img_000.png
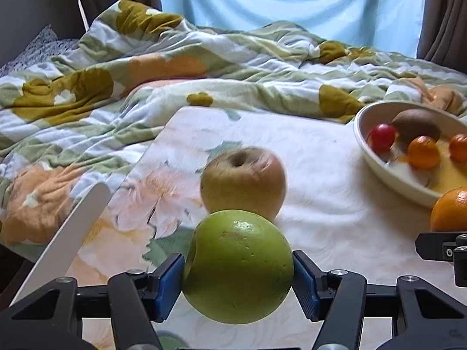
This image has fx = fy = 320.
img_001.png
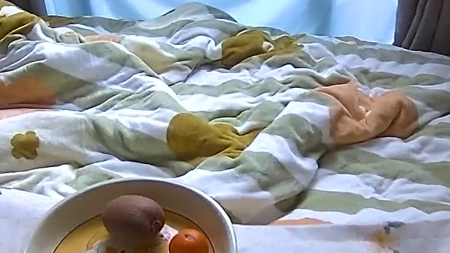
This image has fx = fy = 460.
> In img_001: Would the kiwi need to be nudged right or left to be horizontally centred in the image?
right
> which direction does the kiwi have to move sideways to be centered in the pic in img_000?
left
